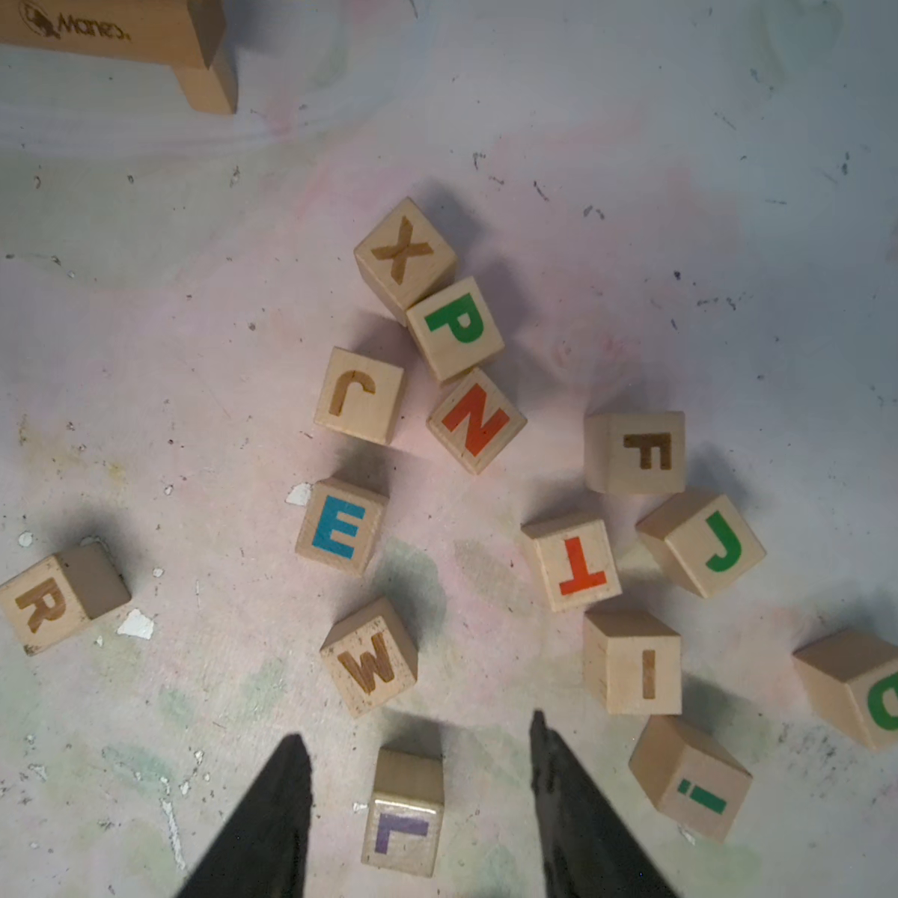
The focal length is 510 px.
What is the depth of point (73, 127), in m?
0.228
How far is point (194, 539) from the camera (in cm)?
23.2
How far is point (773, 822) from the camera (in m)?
0.231
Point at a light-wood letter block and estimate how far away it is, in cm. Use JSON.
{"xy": [69, 587], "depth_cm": 20.3}
